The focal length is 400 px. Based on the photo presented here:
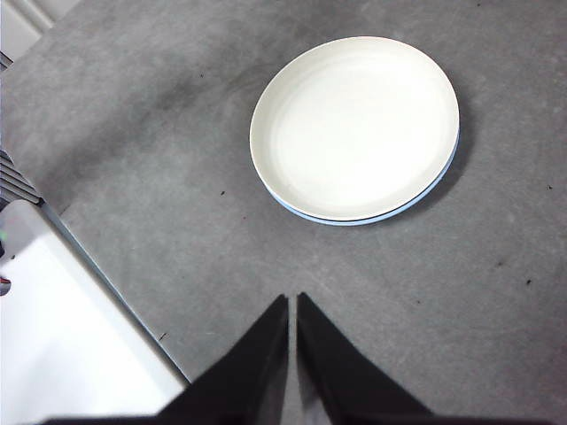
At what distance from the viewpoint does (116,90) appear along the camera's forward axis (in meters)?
0.560

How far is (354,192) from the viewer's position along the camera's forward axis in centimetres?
38.6

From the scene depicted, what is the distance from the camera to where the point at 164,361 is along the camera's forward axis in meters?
0.382

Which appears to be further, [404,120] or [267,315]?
[404,120]

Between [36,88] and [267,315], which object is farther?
[36,88]

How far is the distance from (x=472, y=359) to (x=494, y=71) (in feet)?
0.932

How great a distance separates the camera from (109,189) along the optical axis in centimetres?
48.9

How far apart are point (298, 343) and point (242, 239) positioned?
0.304m

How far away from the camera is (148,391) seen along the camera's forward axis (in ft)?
1.217

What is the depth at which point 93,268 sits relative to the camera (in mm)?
454

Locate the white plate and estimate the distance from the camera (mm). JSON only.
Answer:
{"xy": [356, 127], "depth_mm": 417}

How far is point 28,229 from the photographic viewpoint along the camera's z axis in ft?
1.620

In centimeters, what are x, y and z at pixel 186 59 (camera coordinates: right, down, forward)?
(-14.2, -20.7, 54.6)

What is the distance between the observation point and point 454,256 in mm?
344

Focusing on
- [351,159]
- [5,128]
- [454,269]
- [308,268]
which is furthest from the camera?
[5,128]

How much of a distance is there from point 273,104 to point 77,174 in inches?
10.77

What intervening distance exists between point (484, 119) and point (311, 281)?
22.9 centimetres

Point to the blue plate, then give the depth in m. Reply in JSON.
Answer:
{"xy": [416, 199], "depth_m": 0.356}

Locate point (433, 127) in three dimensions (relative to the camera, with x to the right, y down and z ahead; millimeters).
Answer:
(137, -81, 384)
